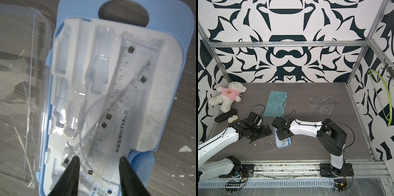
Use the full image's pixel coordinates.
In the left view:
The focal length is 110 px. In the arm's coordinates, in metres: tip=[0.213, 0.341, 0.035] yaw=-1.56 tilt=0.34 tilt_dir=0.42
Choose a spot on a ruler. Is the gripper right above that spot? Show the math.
Ruler: pixel (120, 118)
Where the gripper would land: (103, 160)
Offset right in the picture ≈ 0.013 m
Offset up in the picture ≈ 0.036 m
Picture right, in the arm's axes = (cos(yaw), sin(yaw)) = (cos(-1.56), sin(-1.56)) = (0.011, -1.000)
Picture up, in the arm's axes = (-sin(yaw), cos(yaw)) = (1.000, 0.011)
Move = offset right × picture right + offset up × picture up = 0.013 × (0.011, -1.000) + 0.036 × (1.000, 0.011) = (0.036, -0.013) m
Target = tip + move = (0.213, 0.341) + (0.036, -0.013) = (0.249, 0.328) m
Length of the move = √(0.036² + (-0.013)²) = 0.038 m
Lined up (within 0.02 m)? 0.038 ≥ 0.02, so no
